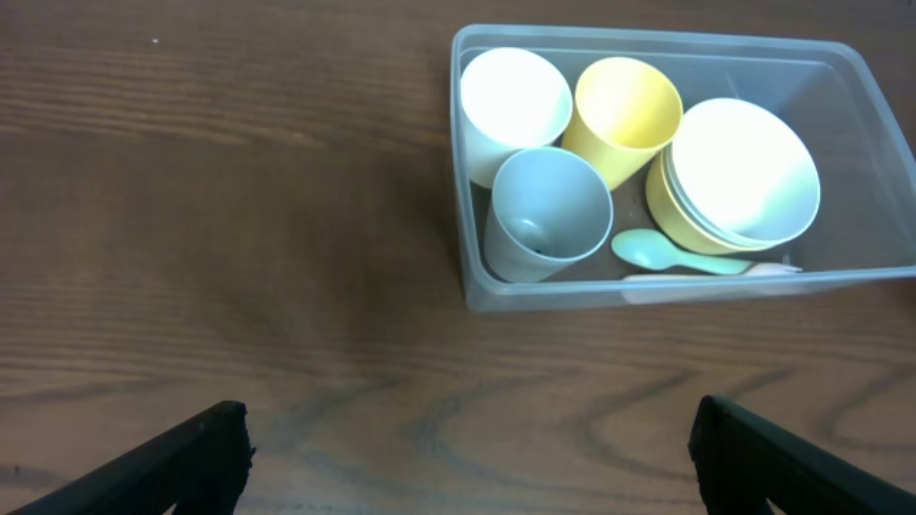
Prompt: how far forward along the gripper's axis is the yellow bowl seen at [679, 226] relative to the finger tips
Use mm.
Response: About 254 millimetres

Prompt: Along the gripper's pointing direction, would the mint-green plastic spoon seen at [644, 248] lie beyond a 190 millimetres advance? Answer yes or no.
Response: Yes

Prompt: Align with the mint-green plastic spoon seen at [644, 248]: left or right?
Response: Right

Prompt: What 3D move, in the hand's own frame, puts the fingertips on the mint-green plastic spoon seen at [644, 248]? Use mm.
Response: Right by 144 millimetres, down by 81 millimetres and forward by 259 millimetres

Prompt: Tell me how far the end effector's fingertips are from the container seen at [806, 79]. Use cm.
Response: About 42.0 centimetres

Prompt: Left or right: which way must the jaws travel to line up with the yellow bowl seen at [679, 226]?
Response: Right

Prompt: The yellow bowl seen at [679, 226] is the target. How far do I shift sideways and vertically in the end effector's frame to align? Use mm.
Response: Right by 164 millimetres and down by 60 millimetres

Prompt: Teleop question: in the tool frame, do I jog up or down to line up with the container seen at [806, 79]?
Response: Up

